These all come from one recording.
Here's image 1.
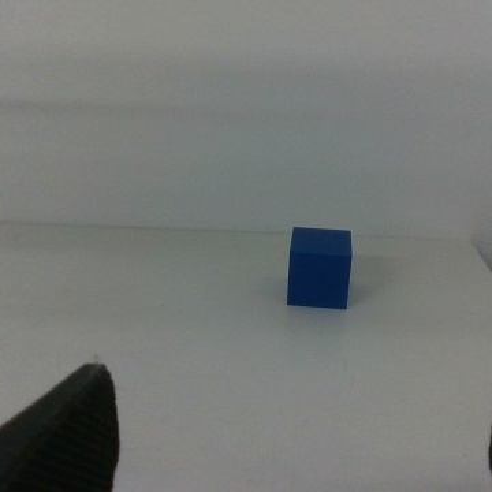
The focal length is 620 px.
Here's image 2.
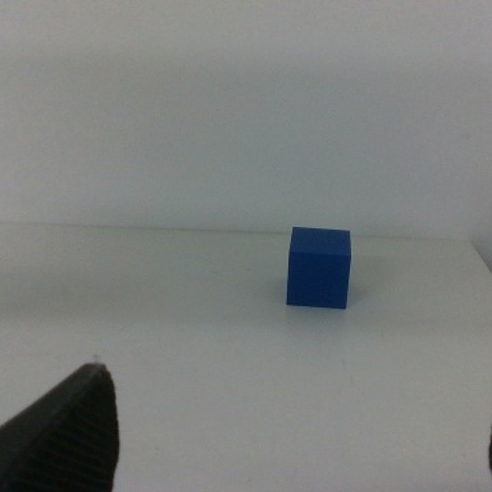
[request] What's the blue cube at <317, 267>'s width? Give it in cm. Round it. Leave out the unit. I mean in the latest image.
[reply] 5
